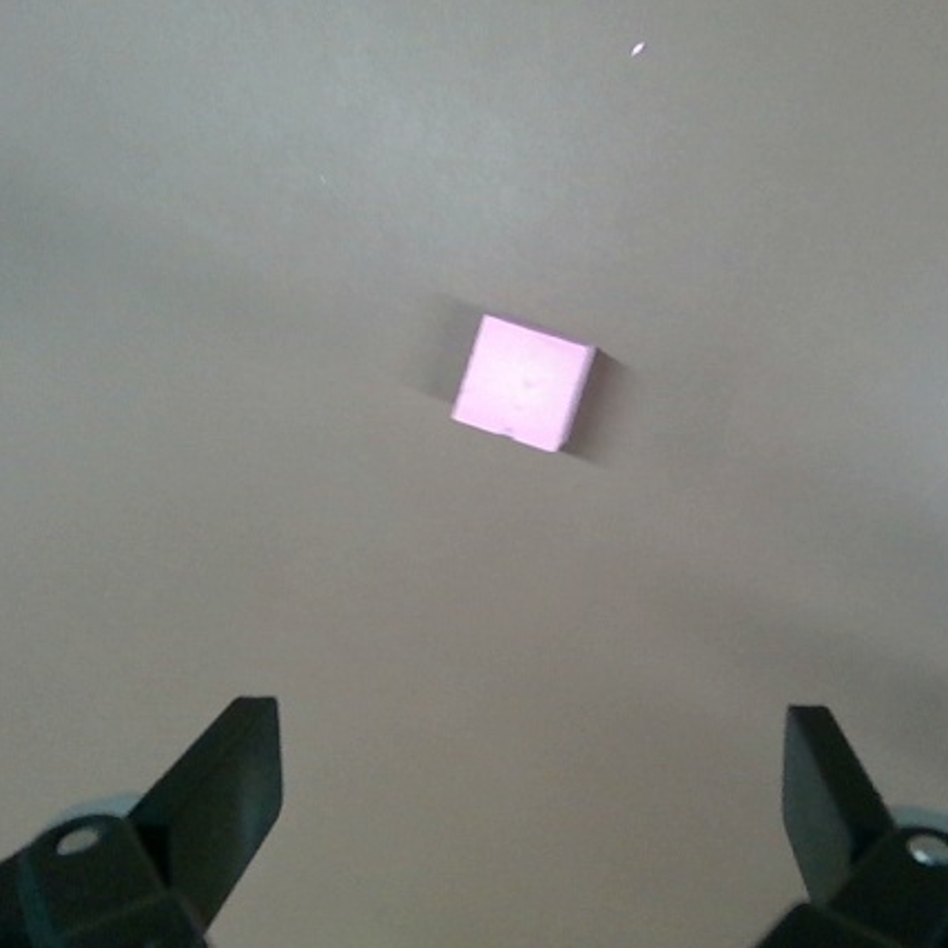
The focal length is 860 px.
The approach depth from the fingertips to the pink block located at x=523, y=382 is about thirty-two centimetres.
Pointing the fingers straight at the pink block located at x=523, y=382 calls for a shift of three centimetres left and six centimetres up.
